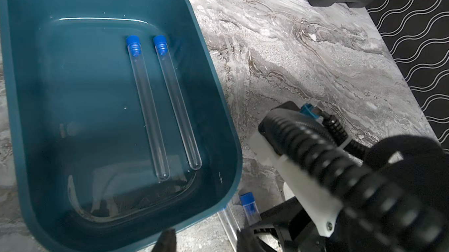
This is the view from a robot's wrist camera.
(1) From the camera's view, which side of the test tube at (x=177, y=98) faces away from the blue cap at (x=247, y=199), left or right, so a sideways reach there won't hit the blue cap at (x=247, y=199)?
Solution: left
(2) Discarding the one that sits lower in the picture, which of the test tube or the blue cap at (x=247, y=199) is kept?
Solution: the test tube
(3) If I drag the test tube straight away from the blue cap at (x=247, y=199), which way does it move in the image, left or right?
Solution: left
